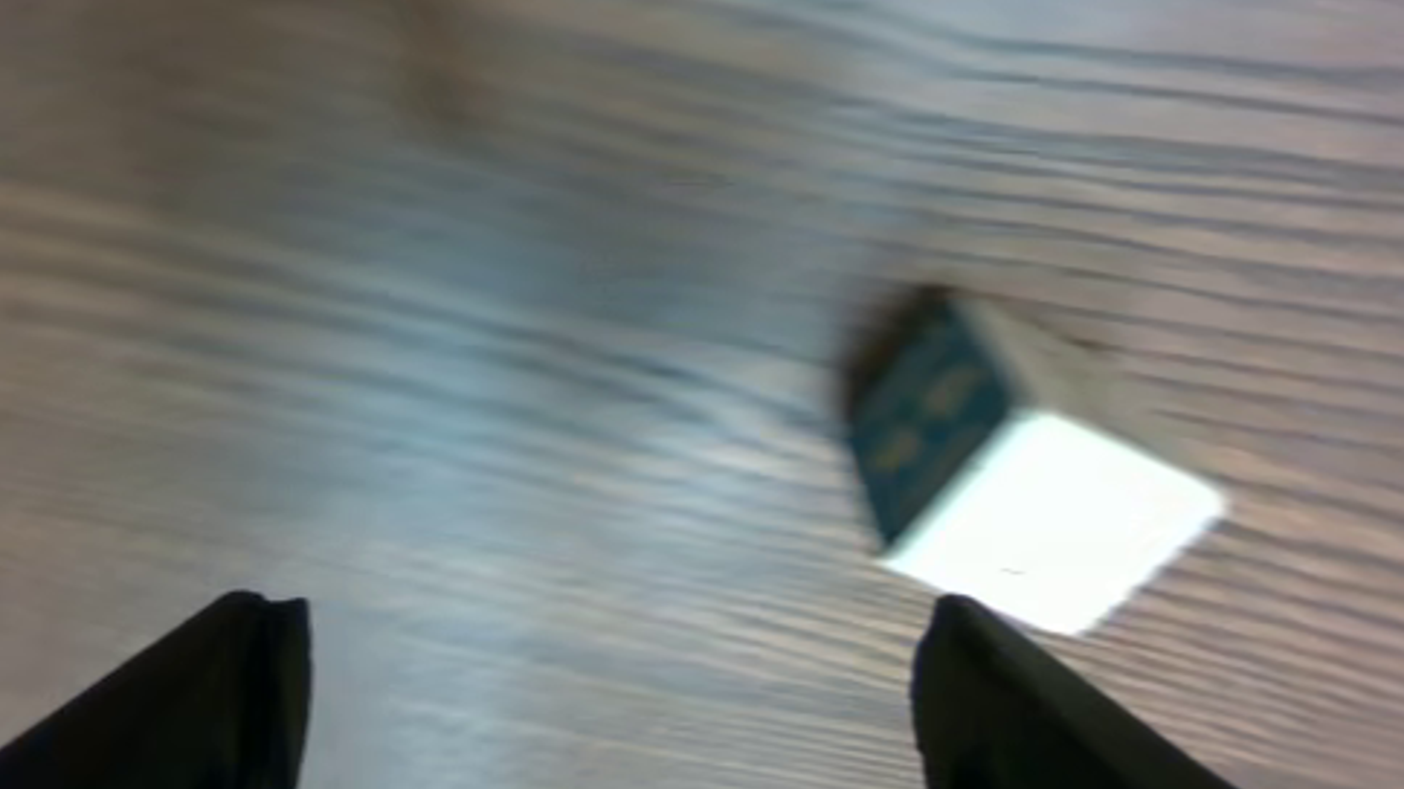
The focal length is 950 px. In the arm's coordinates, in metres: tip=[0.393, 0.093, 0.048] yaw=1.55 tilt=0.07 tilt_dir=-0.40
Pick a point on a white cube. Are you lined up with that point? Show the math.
White cube: pixel (1034, 500)
Where the gripper would land: (582, 355)
Gap right in the image ≈ 0.055 m
Gap up in the image ≈ 0.001 m
Image right, in the arm's axes = (cos(yaw), sin(yaw)) = (cos(1.55), sin(1.55)) = (0.021, 1.000)
Image up, in the arm's axes = (-sin(yaw), cos(yaw)) = (-1.000, 0.021)
Move = gap right * image right + gap up * image up = 0.055 * (0.021, 1.000) + 0.001 * (-1.000, 0.021) = (0.000, 0.055) m
New position = tip + move = (0.393, 0.093) + (0.000, 0.055) = (0.393, 0.148) m
Distance to move = sqrt(0.000^2 + 0.055^2) = 0.055 m
Lined up (within 0.02 m)? 0.055 >= 0.02, so no
